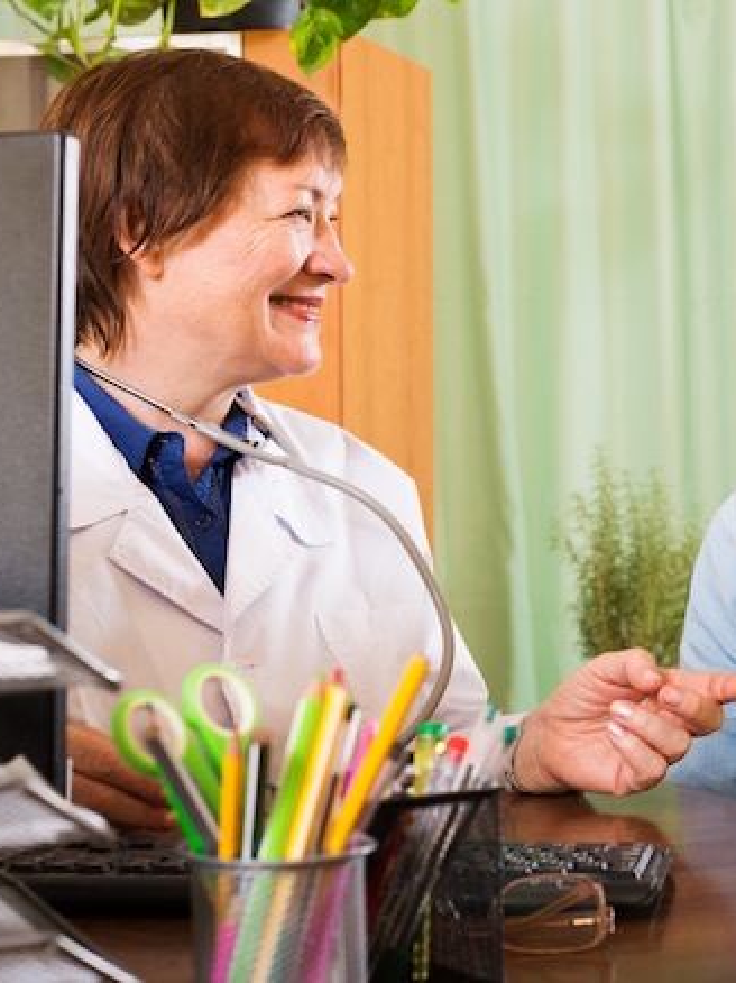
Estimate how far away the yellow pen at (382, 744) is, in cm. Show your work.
Edge pixels: (423, 658), (329, 855)
Physical size parallel to the image plane ~ 8.3 cm
Apparent size = sqrt((423 - 329)**2 + (855 - 658)**2) = 218 px
Focal length ~ 1780 px
Distance = focal length * physical size / apparent size = 1780 * 8.3 / 218 = 67.8 cm
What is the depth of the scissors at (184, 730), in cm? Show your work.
Edge pixels: (223, 664), (163, 783)
Physical size parallel to the image plane ~ 5.0 cm
Apparent size = sqrt((223 - 163)**2 + (783 - 664)**2) = 133 px
Distance = focal length * physical size / apparent size = 1780 * 5.0 / 133 = 66.9 cm
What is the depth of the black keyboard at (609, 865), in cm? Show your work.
Edge pixels: (453, 876), (669, 876)
Physical size parallel to the image plane ~ 12.1 cm
Apparent size = 669 - 453 = 216 px
Distance = focal length * physical size / apparent size = 1780 * 12.1 / 216 = 99.7 cm
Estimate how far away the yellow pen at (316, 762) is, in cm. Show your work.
Edge pixels: (341, 682), (297, 861)
Physical size parallel to the image plane ~ 6.7 cm
Apparent size = sqrt((341 - 297)**2 + (861 - 682)**2) = 184 px
Distance = focal length * physical size / apparent size = 1780 * 6.7 / 184 = 64.8 cm
